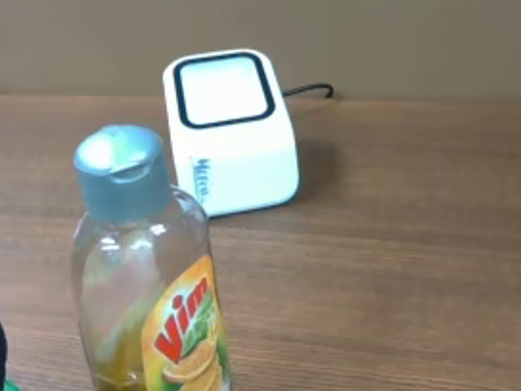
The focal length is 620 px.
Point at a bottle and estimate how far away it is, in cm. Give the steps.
Location: (142, 253)
Endpoints: (78, 309), (215, 285)
Apparent span = sqrt((215 - 78)^2 + (309 - 285)^2) = 139 px
Real span ≈ 5.3 cm
Depth = focal length * real span / apparent span = 620 * 5.3 / 139 = 23.6 cm
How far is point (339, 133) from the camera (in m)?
0.572
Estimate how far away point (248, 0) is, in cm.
61.8
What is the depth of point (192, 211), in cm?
24.8
